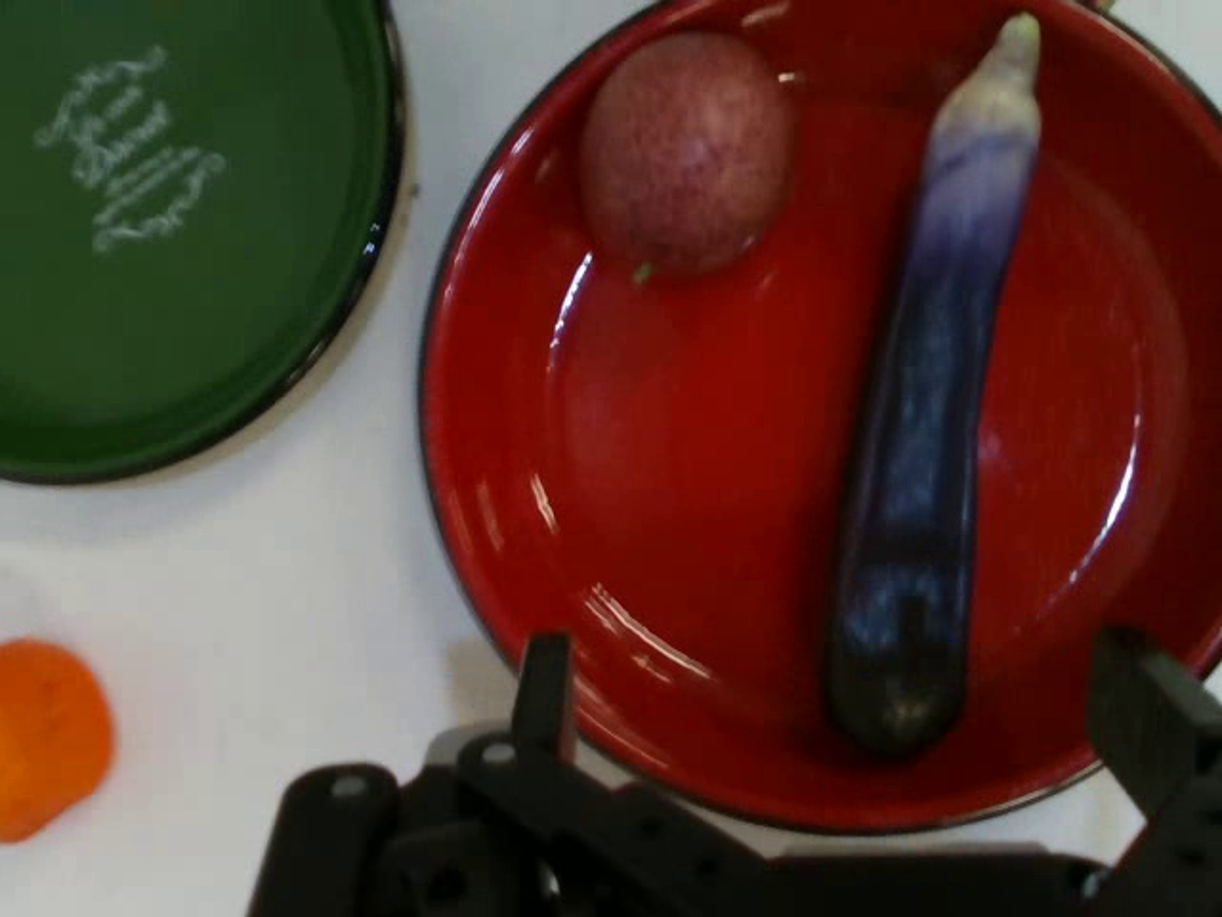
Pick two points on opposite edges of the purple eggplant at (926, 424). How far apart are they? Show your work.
Real size ≈ 19.1 cm
Edges: (883, 755), (974, 71)
Apparent size = √((974 − 883)² + (755 − 71)²) = 690 px
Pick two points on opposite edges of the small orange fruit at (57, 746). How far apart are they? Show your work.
Real size ≈ 5.6 cm
Edges: (57, 644), (57, 816)
Apparent size = 816 − 644 = 172 px
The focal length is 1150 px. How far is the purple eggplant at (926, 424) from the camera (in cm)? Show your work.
Distance = focal length × real size / apparent size = 1150 × 19.1 / 690 = 31.8 cm
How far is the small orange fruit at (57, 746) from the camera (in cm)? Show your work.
Distance = focal length × real size / apparent size = 1150 × 5.6 / 172 = 37.4 cm
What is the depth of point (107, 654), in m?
0.394
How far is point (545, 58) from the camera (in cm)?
37.8
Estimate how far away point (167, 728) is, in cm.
38.9
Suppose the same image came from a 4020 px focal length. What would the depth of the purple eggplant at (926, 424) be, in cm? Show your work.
Distance = focal length × real size / apparent size = 4020 × 19.1 / 690 = 111.3 cm
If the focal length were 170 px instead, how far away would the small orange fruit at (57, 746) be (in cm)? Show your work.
Distance = focal length × real size / apparent size = 170 × 5.6 / 172 = 5.5 cm
